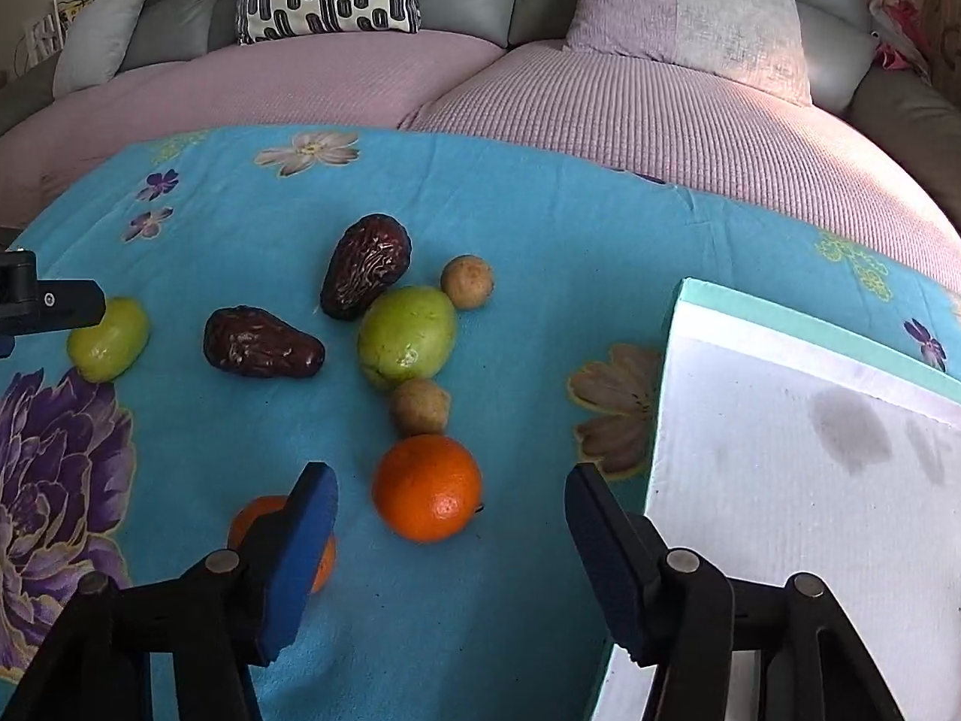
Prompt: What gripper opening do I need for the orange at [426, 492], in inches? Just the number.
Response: 1.4

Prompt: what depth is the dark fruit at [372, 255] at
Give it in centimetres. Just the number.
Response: 21.2

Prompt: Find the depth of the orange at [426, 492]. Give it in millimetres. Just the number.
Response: 136

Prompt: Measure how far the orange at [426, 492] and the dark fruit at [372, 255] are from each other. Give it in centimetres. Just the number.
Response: 12.1

